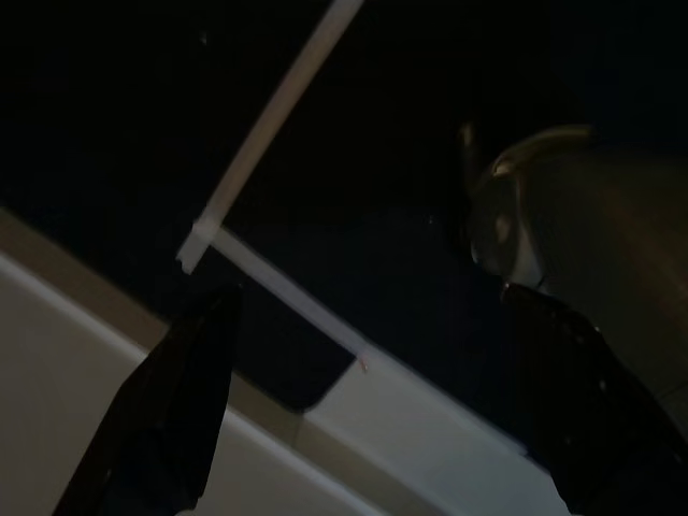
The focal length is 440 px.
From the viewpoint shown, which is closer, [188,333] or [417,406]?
[188,333]

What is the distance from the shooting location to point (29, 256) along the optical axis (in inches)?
22.42

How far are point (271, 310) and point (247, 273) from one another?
0.202ft

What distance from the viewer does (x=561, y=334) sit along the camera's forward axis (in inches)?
3.30

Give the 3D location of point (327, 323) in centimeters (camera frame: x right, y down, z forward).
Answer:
(-2.9, 9.3, 62.0)

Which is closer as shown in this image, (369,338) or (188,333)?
(188,333)

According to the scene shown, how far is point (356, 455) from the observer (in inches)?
26.64

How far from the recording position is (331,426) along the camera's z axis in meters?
0.661

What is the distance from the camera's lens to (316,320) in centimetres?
61.9

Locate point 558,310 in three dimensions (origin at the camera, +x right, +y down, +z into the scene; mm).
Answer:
(43, 11, 89)

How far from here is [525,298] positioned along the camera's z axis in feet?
0.327

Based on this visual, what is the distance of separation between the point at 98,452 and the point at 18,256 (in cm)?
63.0

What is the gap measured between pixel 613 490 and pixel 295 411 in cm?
62.5

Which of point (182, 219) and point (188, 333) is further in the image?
point (182, 219)

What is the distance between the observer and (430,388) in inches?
25.30

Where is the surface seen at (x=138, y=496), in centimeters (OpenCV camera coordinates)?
(-3.2, 3.6, 6.5)

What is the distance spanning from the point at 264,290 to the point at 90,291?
232 millimetres

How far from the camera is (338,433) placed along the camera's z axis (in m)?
0.663

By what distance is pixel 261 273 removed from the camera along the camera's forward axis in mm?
596

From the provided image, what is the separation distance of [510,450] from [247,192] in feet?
1.777

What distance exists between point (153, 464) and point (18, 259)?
622mm
